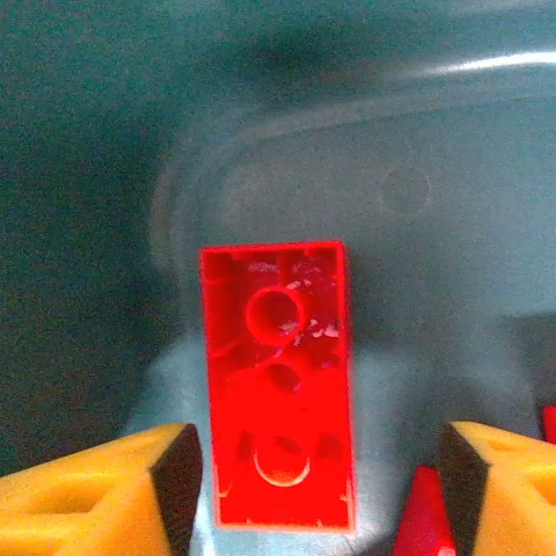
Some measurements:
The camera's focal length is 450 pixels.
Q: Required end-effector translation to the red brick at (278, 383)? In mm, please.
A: 9 mm left, 3 mm up, 15 mm forward
